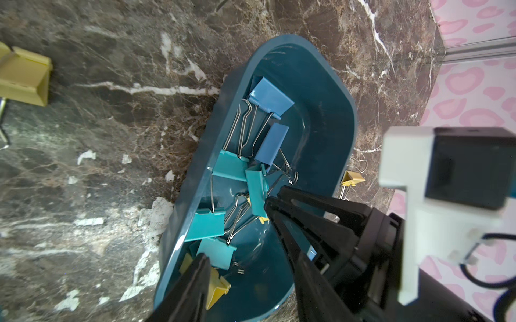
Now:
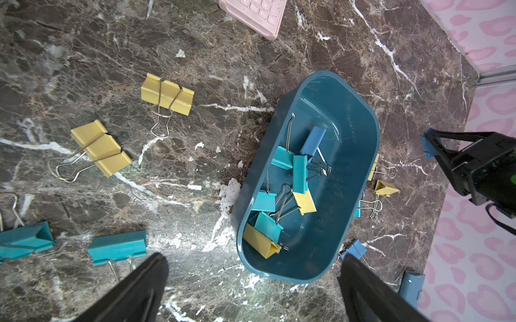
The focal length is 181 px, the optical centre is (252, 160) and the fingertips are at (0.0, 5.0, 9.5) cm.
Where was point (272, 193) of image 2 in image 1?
[219, 211]
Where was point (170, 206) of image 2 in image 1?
[45, 258]
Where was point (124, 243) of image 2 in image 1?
out of view
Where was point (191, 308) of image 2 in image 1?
out of view
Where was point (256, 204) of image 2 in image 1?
[191, 232]
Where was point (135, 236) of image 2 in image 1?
out of view
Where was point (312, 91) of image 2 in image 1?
[274, 65]
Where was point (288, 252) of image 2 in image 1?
[242, 276]
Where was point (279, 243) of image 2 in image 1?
[232, 269]
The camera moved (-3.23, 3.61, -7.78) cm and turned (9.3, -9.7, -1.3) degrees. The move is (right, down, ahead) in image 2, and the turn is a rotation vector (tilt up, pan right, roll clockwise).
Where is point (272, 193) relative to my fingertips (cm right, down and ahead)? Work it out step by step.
Same point in image 1: (219, 211)
Lens distortion: small
Without the rotation = (219, 211) rotated by (-9.3, 9.7, 1.3) degrees = (247, 243)
Parallax in y = 243 - 193 = 50 px
Pixels from centre = 243 - 160 = 83 px
Depth = (focal length * move down - pixels from centre * move ahead) / parallax = (181 * 3.61 - 83 * (-7.78)) / 50 = (653.41 - (-645.74)) / 50 = 1299.15 / 50 = 26.0 cm
Right of the camera ~ 3.0 cm
Down from the camera ~ 4.4 cm
From the fingertips = (right, down, depth) - fingertips = (3.0, 4.4, 26.0) - (0.0, 5.0, 9.5) = (3.0, -0.6, 16.5) cm
Between the fingers? no
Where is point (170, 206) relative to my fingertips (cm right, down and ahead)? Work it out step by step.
Same point in image 1: (45, 258)
Lens distortion: small
Without the rotation = (45, 258) rotated by (-9.3, 9.7, 1.3) degrees = (88, 275)
Parallax in x = 88 - 170 = -82 px
Pixels from centre = 88 - 252 = -164 px
Depth = (focal length * move right - pixels from centre * move ahead) / parallax = (181 * (-3.23) - (-164) * (-7.78)) / (-82) = (-584.63 - 1275.92) / (-82) = -1860.55 / (-82) = 22.7 cm
Right of the camera ~ -10.2 cm
Down from the camera ~ 5.4 cm
From the fingertips = (right, down, depth) - fingertips = (-10.2, 5.4, 22.7) - (0.0, 5.0, 9.5) = (-10.2, 0.4, 13.2) cm
Between the fingers? no
